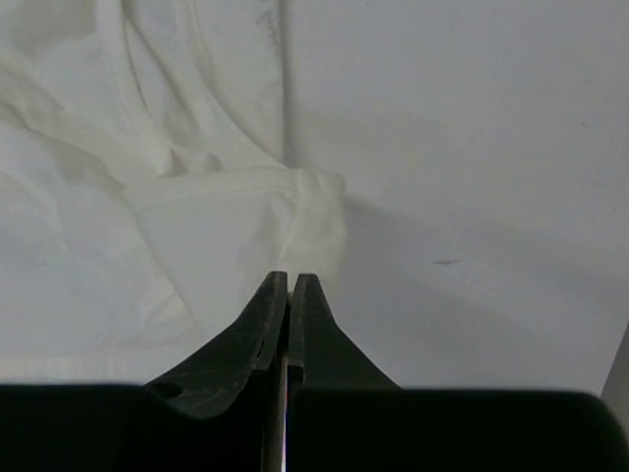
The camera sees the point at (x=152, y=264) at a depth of 26 centimeters.
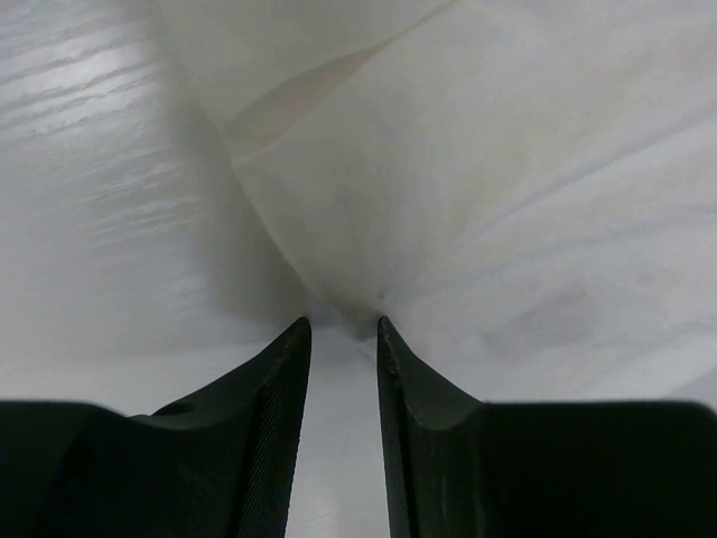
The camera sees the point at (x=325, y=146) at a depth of 12 centimeters.
